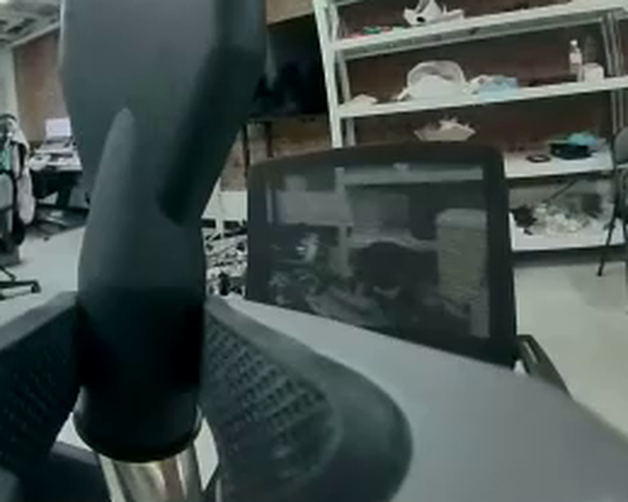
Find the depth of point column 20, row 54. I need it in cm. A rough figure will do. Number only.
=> 374
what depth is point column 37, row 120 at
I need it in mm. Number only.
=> 3971
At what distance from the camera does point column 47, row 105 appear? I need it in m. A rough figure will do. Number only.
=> 3.86
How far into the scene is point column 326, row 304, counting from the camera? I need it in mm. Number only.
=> 769
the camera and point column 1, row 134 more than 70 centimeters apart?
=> yes
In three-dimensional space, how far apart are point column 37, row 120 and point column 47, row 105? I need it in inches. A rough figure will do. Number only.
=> 13
